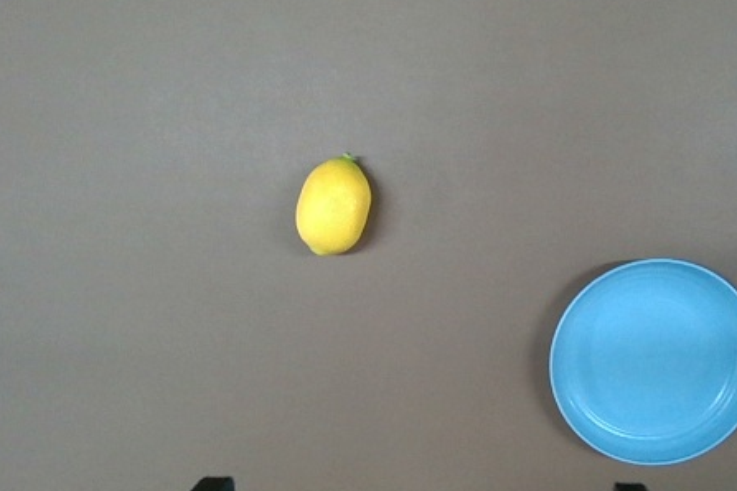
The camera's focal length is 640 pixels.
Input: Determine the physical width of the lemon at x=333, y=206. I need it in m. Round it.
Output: 0.06 m
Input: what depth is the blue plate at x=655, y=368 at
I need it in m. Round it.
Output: 0.61 m
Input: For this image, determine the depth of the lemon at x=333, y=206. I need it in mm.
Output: 551 mm
